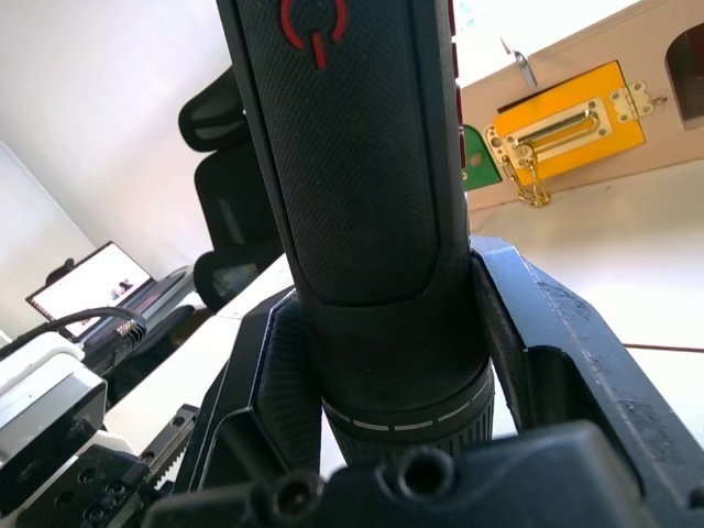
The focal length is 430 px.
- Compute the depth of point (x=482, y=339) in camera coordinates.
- 78 mm
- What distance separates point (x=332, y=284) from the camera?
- 70 mm
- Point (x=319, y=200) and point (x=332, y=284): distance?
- 14 mm
